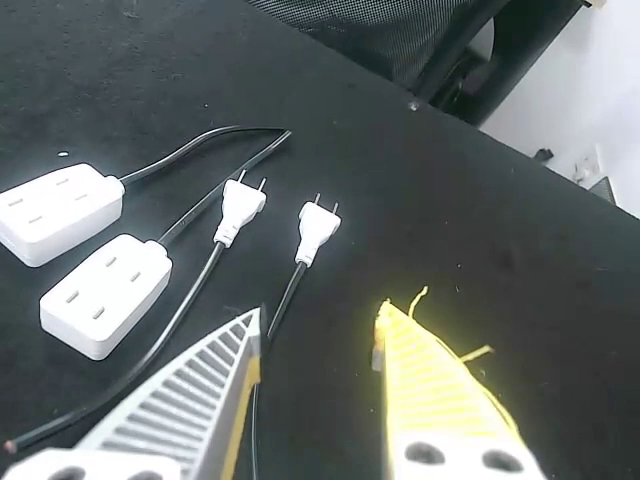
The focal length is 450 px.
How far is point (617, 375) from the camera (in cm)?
29.1
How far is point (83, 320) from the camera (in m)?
0.171
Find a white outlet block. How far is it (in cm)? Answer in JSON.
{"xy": [98, 302], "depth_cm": 17.6}
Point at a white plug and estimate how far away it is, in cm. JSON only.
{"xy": [318, 222], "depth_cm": 25.9}
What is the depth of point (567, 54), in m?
1.047
